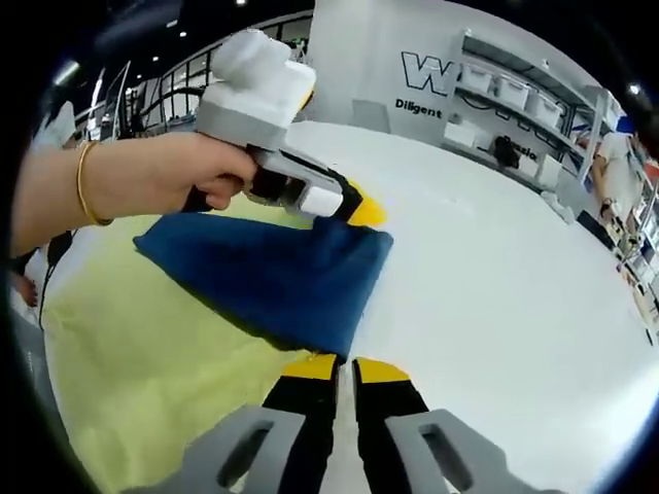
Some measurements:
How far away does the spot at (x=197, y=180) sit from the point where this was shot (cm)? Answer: approx. 10.7 centimeters
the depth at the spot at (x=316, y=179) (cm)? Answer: approx. 14.0 centimeters
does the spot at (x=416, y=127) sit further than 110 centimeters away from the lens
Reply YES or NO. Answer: YES
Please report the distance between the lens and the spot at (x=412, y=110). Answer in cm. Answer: approx. 192.5 centimeters
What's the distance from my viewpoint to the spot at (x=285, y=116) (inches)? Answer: approx. 4.1 inches
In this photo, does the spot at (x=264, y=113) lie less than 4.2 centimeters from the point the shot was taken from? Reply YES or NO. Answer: NO
